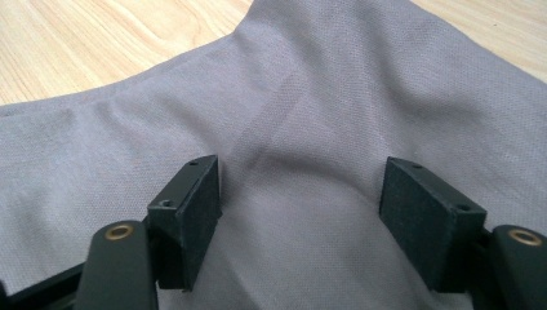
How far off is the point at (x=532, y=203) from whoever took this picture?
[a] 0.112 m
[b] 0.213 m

a

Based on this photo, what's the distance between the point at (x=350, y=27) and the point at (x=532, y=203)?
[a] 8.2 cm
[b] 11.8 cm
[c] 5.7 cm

b

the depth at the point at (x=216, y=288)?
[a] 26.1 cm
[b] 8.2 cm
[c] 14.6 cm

b

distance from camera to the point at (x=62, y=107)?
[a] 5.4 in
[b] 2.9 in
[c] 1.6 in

a

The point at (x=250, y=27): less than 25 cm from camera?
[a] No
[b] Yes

b

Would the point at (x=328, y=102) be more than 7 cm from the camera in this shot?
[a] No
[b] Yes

b

